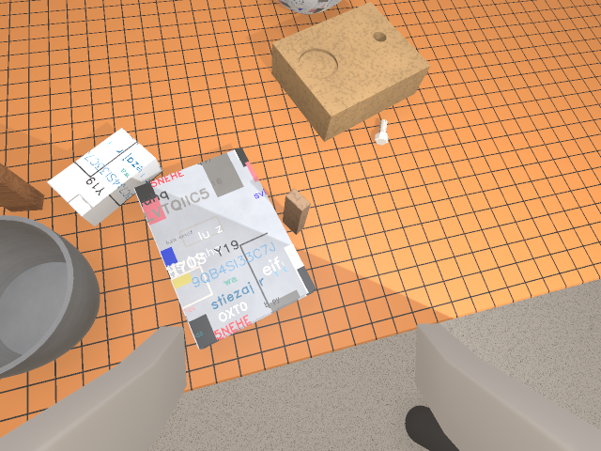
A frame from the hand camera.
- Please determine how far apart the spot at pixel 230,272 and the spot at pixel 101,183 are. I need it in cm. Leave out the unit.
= 17.3
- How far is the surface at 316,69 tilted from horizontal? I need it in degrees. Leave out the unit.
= 0
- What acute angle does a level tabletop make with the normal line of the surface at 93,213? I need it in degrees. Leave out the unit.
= 1
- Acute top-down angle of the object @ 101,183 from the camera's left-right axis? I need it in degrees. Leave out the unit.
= 49
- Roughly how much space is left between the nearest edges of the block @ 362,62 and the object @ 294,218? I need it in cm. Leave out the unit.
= 11.7
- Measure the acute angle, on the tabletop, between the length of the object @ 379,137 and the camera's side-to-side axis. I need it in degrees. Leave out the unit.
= 79
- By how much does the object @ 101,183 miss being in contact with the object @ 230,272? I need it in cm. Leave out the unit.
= 0.5
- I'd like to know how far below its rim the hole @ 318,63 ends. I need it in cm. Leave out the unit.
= 0.4
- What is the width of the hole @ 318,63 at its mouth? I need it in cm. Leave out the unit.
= 5.1
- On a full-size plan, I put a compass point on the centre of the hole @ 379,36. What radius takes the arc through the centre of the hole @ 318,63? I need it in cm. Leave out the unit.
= 10.1
